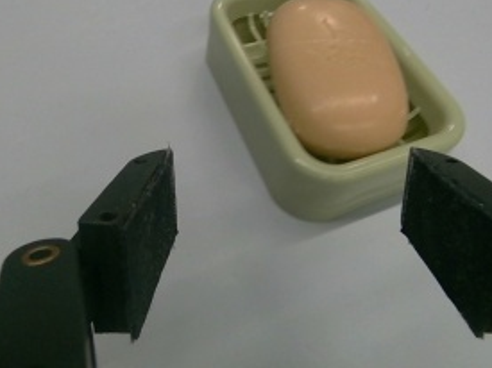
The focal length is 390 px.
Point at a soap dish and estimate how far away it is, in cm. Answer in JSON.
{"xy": [328, 184], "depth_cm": 14.5}
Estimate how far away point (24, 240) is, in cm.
14.8
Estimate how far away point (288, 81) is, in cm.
15.9
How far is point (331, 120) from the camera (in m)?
0.150
